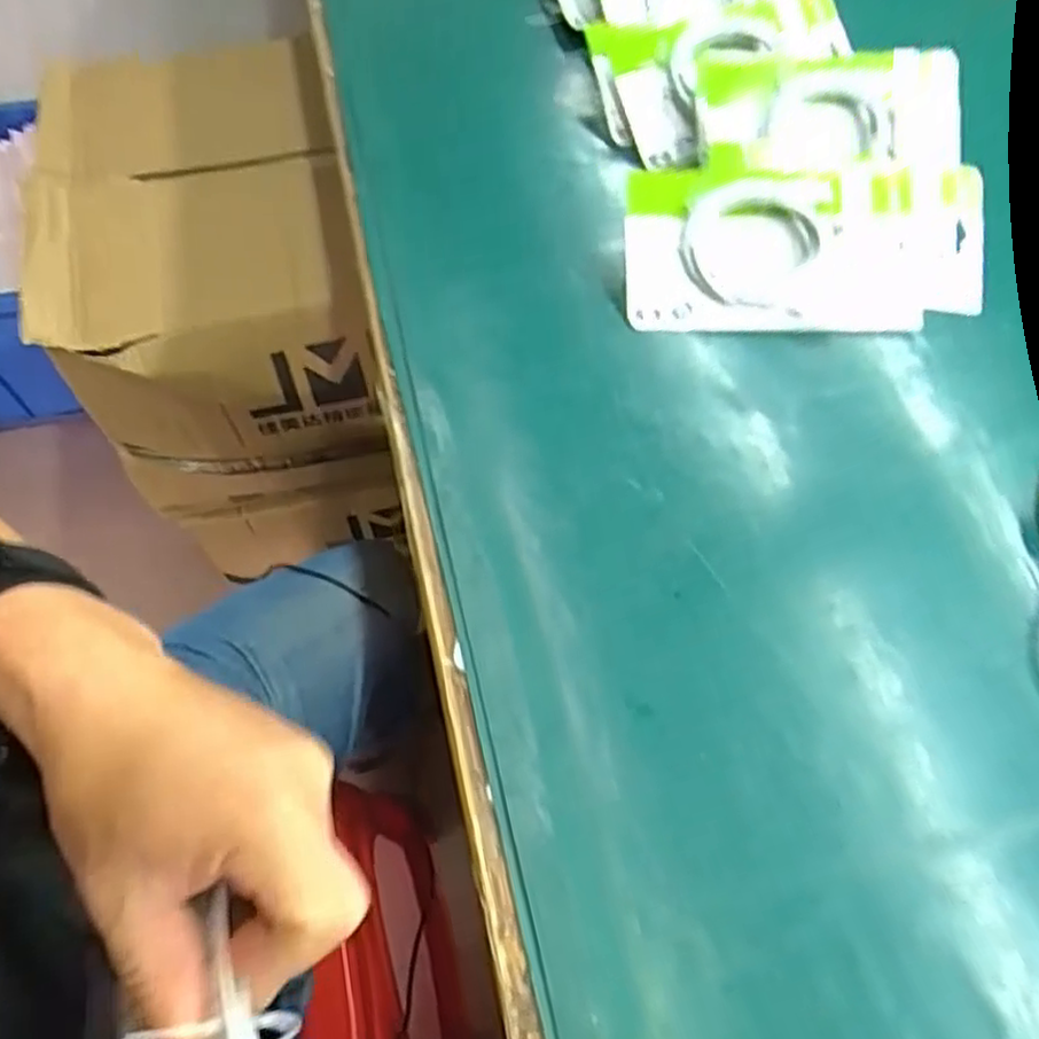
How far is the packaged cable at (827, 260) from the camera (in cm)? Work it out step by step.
Endpoints: (624, 248), (985, 248)
True size ≈ 22.6 cm
Apparent size = 985 − 624 = 361 px
Focal length ≈ 770 px
Distance = focal length × true size ÷ apparent size = 770 × 22.6 ÷ 361 = 48.2 cm
